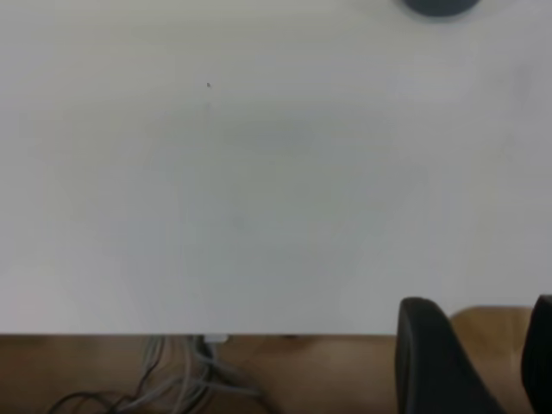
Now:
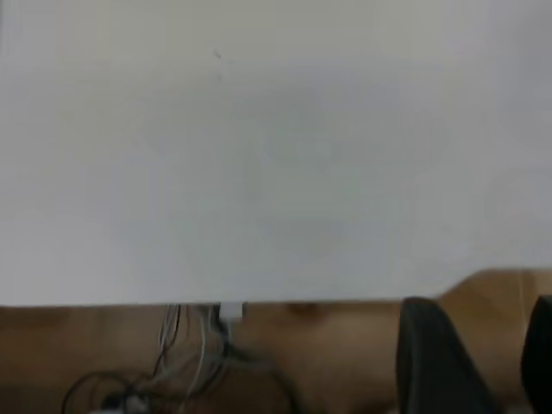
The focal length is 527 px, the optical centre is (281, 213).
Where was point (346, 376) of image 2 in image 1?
[332, 403]
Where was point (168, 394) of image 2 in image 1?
out of view
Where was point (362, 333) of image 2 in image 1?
[350, 359]
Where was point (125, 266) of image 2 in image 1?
[110, 285]
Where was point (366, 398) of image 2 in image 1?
out of view
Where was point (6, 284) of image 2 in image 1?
out of view
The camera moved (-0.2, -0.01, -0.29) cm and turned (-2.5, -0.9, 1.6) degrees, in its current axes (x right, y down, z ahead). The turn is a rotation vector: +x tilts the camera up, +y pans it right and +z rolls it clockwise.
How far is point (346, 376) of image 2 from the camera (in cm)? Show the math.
Match in image 1: (332, 403)
Lens distortion: small
Corrected for the turn = (332, 403) rotated by (2.5, 0.9, -1.6) degrees = (344, 376)
Shift in x = 344 - 346 = -2 px, too small to triangulate
Depth by eye ~ 96.6 cm
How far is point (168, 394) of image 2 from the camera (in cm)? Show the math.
Match in image 1: out of view, so can't triangulate
Depth by eye ~ 97.9 cm
